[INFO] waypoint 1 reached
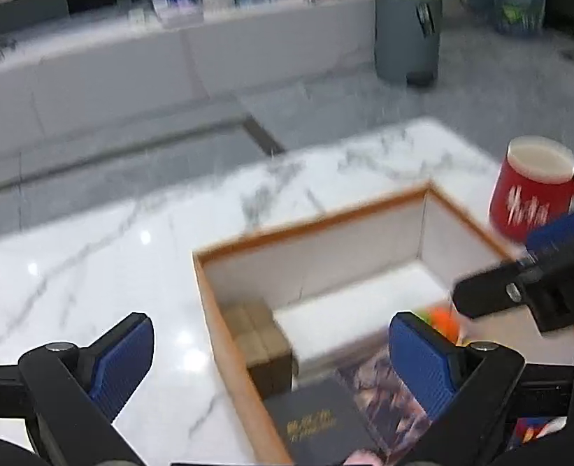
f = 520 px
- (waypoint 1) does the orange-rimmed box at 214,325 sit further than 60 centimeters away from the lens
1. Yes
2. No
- 2
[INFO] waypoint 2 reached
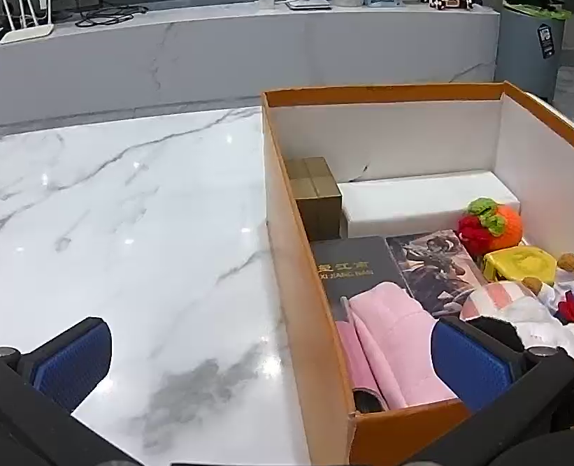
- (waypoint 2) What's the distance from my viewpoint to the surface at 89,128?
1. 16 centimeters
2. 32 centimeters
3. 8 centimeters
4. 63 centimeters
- 4
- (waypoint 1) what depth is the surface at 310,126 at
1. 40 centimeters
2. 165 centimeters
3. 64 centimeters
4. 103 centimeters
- 2
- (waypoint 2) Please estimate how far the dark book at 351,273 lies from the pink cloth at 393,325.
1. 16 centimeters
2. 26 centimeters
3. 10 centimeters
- 3
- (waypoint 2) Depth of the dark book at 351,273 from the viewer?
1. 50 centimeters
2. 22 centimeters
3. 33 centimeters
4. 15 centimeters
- 3
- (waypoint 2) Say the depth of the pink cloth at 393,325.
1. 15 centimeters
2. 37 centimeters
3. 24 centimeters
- 3
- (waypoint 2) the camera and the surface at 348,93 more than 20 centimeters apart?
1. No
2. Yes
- 2
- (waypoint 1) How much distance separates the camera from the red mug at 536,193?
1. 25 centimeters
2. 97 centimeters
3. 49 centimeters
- 3
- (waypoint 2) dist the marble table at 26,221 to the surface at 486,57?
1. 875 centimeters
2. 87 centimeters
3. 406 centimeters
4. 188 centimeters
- 4
